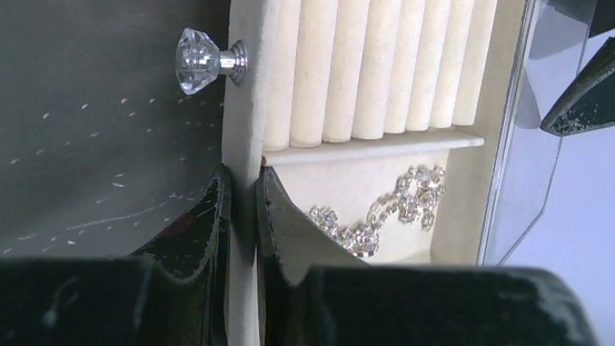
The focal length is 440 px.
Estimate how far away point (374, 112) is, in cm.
19.6
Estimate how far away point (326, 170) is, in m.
0.20
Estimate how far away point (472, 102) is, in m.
0.21
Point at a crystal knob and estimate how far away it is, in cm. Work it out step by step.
Location: (200, 61)
Opposite edges: (176, 61), (247, 61)
Size in pixels = 247 - 176 = 71 px
Actual size ≈ 2.1 cm
Distance from the camera = focal length × actual size / size in pixels = 440 × 2.1 / 71 = 13.0 cm
